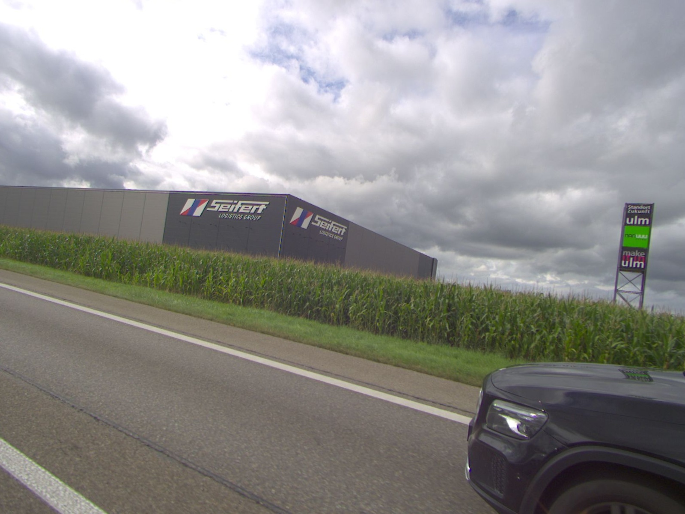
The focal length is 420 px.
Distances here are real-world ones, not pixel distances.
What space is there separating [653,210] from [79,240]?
84.7 metres

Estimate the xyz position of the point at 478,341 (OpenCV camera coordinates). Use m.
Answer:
(4.38, 2.63, 13.84)

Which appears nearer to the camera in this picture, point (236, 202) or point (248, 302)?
point (248, 302)

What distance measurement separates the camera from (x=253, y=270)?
1642 cm

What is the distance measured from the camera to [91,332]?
270 inches

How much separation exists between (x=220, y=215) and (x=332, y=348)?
74.6 metres

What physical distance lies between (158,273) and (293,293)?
23.5 feet

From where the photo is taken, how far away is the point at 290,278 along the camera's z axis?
666 inches

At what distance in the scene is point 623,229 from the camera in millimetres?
75892

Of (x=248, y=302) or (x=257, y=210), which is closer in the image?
(x=248, y=302)

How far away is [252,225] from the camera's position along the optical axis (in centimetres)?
7561

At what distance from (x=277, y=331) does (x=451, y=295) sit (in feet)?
18.8

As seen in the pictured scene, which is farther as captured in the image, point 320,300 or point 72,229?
point 72,229

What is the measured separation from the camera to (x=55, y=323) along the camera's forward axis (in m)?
7.12

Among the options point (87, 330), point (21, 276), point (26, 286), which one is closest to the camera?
point (87, 330)

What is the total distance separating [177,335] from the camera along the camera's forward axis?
300 inches

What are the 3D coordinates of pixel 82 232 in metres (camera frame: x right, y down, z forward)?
(-15.43, -1.38, 24.51)

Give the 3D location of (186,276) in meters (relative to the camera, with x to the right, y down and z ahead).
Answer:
(-6.33, 0.74, 16.86)

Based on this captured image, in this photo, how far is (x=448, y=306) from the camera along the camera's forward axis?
12.4m

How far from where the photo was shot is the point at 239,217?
76930mm

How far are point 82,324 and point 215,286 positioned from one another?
9.51 metres

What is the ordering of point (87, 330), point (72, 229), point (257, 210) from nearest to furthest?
1. point (87, 330)
2. point (72, 229)
3. point (257, 210)

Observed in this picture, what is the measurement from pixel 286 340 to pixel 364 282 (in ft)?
20.1
